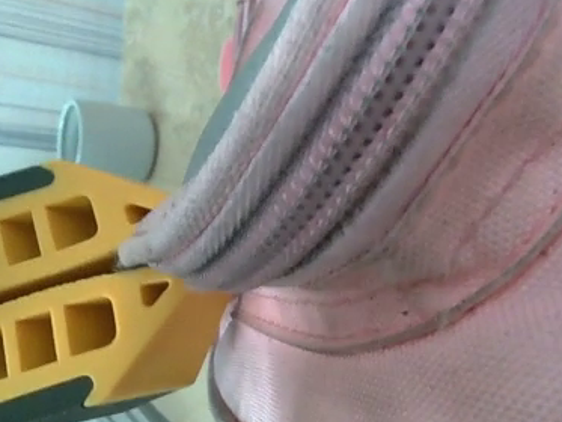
> In the actual world, the point at [107, 293] is how far from the point at [160, 347]?
16 mm
> I need to know if the point at [160, 347] is closer than 200 mm to the camera. Reply YES or NO.
YES
> Camera distance of the point at [107, 293]?
121 mm
> What's the additional depth of the point at [136, 386] compared with the point at [241, 234]?
38 mm
> What's the depth to the point at [109, 330]?
127 mm
> Give me the direct distance from the point at [86, 397] to the point at [136, 386].
10 mm
> Distance of the point at [107, 285] from the lens?
121 mm
